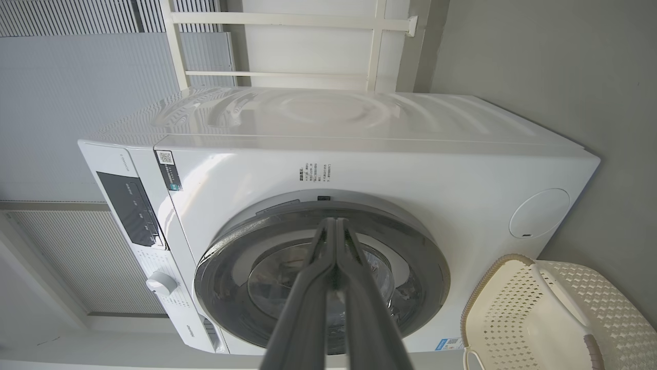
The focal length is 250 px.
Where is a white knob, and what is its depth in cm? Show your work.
Location: (160, 284)
Opposite edges: (149, 276), (172, 291)
Span in the image = √((172 − 149)² + (291 − 276)²) = 27 px
Physical span ≈ 5.1 cm
Distance from the camera = focal length × physical span ÷ span in the image = 250 × 5.1 ÷ 27 = 47.2 cm
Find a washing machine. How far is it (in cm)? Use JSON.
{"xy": [231, 165], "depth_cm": 34.8}
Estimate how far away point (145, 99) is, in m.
1.008
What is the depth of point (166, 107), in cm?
47.1
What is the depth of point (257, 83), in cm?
102.4
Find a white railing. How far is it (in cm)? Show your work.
Location: (375, 23)
Opposite edges: (169, 45), (380, 45)
Span in the image = 380 − 169 = 211 px
Physical span ≈ 75.9 cm
Distance from the camera = focal length × physical span ÷ span in the image = 250 × 75.9 ÷ 211 = 89.9 cm
